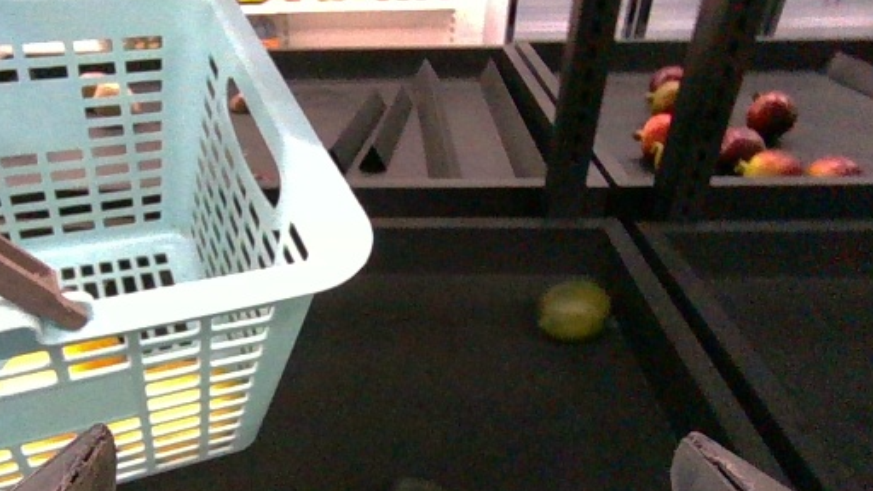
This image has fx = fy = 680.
Ignoring sideways offset, the basket at (287, 207) is ahead of the fingertips along the gripper's axis by 9.4 in.
The lateral shift required before the jaws line up with the basket at (287, 207) is 1.3 in left.
